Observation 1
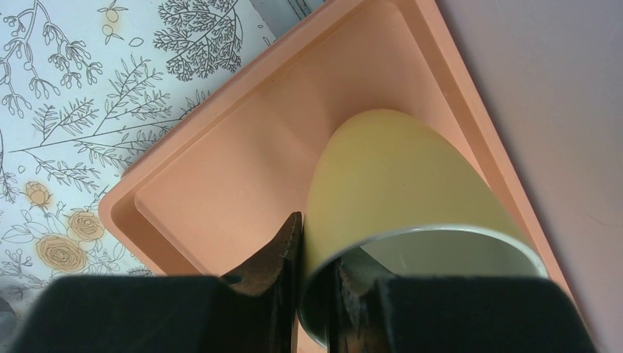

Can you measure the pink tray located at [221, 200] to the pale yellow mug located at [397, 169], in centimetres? 14.2 cm
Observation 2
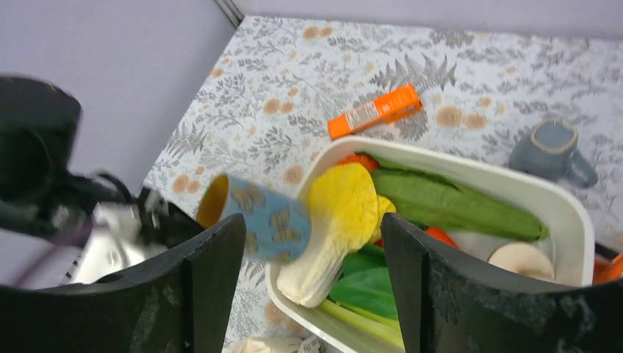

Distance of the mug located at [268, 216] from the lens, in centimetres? 33.9 cm
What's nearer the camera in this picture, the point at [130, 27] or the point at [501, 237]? the point at [501, 237]
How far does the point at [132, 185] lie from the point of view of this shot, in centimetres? 78.4 cm
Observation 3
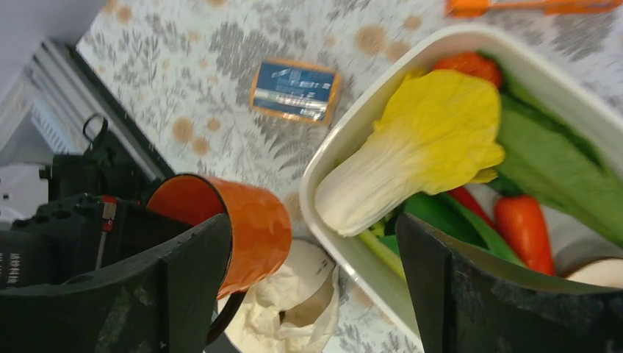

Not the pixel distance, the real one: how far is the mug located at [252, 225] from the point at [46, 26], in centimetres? 61.4 cm
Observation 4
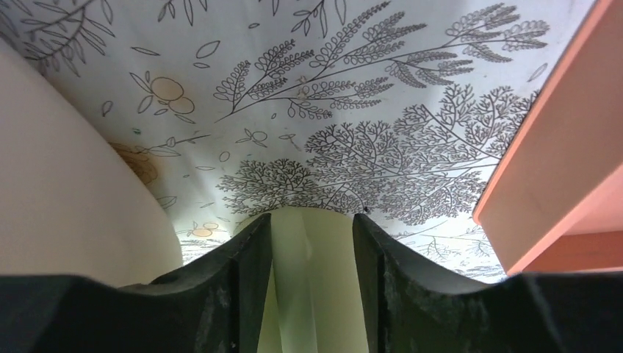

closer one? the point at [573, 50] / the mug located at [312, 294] the point at [573, 50]
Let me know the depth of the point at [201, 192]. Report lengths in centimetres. 15.4 cm
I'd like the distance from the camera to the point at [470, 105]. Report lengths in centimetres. 12.0 cm
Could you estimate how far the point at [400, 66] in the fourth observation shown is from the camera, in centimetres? 10.3 cm
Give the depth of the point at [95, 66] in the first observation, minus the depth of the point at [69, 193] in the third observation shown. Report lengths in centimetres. -18.8 cm
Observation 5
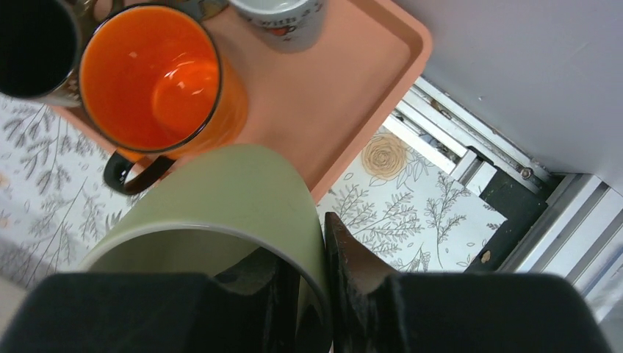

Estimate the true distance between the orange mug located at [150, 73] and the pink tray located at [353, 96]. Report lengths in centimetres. 16.3 cm
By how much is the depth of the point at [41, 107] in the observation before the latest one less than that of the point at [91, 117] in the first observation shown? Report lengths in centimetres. 12.4 cm
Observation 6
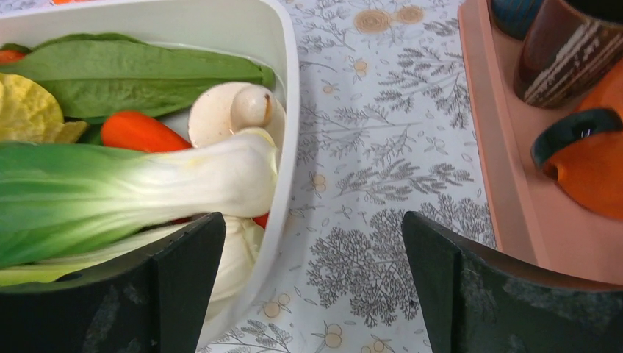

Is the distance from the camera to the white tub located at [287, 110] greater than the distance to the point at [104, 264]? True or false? true
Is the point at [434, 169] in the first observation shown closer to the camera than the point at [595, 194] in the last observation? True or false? true
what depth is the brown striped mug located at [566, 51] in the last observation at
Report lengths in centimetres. 19.2 cm
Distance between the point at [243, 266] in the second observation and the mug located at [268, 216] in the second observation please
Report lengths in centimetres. 26.4 cm
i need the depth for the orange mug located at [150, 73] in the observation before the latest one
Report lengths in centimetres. 24.7 cm
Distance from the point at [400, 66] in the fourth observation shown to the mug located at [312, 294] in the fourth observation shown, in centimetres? 10.2 cm
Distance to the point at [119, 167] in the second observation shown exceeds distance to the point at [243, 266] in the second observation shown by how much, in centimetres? 18.2 cm
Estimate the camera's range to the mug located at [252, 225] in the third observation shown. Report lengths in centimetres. 22.1 cm
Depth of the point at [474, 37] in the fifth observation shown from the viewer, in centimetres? 22.8 cm
